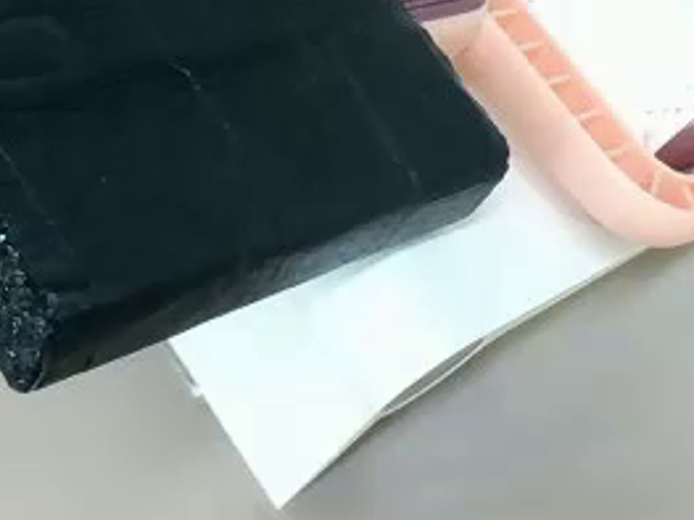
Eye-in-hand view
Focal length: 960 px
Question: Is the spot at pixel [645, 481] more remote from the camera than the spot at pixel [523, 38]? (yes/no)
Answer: yes

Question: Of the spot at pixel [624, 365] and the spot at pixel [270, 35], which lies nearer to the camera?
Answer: the spot at pixel [270, 35]

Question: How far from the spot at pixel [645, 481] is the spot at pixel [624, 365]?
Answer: about 3.0 cm

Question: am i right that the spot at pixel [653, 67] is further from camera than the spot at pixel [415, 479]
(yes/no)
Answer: no

